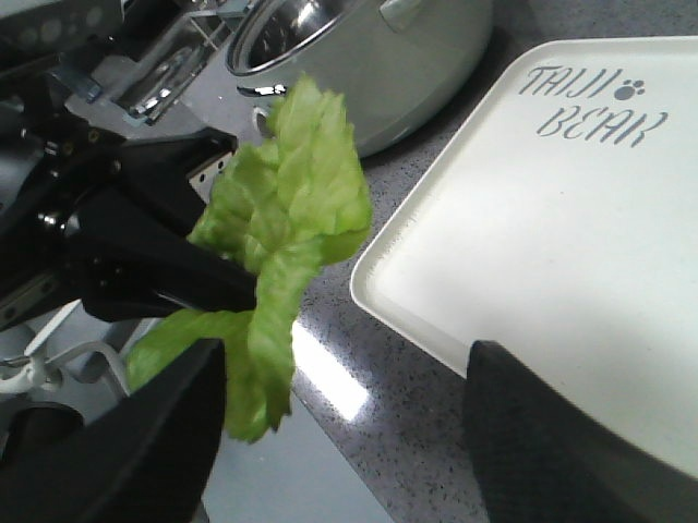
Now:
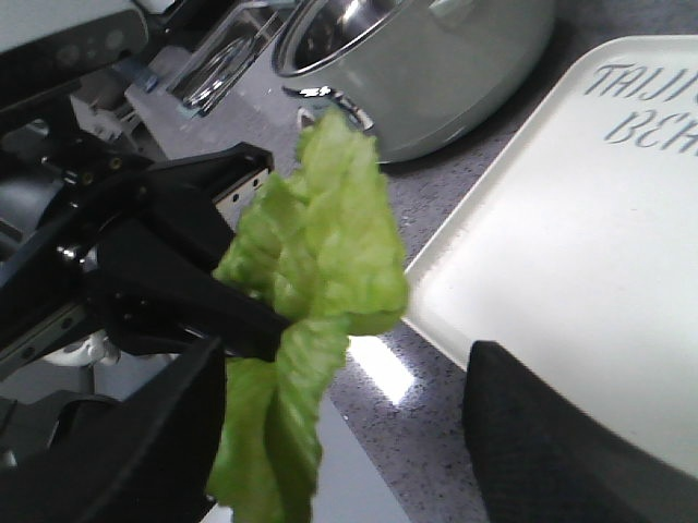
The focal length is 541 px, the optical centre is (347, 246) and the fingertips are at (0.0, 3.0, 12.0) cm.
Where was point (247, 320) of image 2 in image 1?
[220, 278]
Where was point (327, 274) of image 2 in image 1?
[297, 222]
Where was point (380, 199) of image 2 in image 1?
[347, 146]
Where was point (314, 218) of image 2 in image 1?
[286, 173]
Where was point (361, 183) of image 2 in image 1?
[331, 134]
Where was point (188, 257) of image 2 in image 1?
[163, 223]
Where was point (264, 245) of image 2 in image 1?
[236, 209]
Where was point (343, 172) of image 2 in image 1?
[314, 127]
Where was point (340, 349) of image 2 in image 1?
[315, 263]
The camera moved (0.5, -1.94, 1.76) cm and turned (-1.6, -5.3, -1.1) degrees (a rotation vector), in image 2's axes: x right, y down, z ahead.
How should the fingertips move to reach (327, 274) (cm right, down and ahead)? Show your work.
Match in image 1: (297, 222)
Lens distortion: small
Corrected for the turn = (297, 222) rotated by (1.6, 5.3, 1.1) degrees = (348, 206)
Disparity in y = 206 - 274 = -68 px
Pixels from centre = 206 - 246 = -40 px
Depth = (focal length · move down - pixels from centre · move ahead) / disparity = (541 · (-1.94) - (-40) · 1.76) / (-68) = (-1049.54 - (-70.4)) / (-68) = -979.14 / (-68) = 14.4 cm
Right of the camera = (x - centre x) · depth / focal length = (327 - 347) · 14.4 / 541 = -0.5 cm
Down from the camera = (y - centre y) · depth / focal length = (274 - 246) · 14.4 / 541 = 0.7 cm
Offset = (right, down, depth) - fingertips = (-0.5, 0.7, 14.4) - (0.0, 3.0, 12.0) = (-0.5, -2.3, 2.4) cm
Would closing now pinch that exact spot? no
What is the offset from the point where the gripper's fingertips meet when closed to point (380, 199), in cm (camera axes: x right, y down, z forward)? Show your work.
Match in image 1: (347, 146)
Lens distortion: small
Corrected for the turn = (347, 146) rotated by (1.6, 5.3, 1.1) degrees = (399, 130)
Disparity in y = 130 - 199 = -69 px
Pixels from centre = 130 - 246 = -116 px
Depth = (focal length · move down - pixels from centre · move ahead) / disparity = (541 · (-1.94) - (-116) · 1.76) / (-69) = (-1049.54 - (-204.16)) / (-69) = -845.38 / (-69) = 12.3 cm
Right of the camera = (x - centre x) · depth / focal length = (380 - 347) · 12.3 / 541 = 0.8 cm
Down from the camera = (y - centre y) · depth / focal length = (199 - 246) · 12.3 / 541 = -1.1 cm
Offset = (right, down, depth) - fingertips = (0.8, -1.1, 12.3) - (0.0, 3.0, 12.0) = (0.8, -4.1, 0.3) cm
Would closing now pinch that exact spot? no
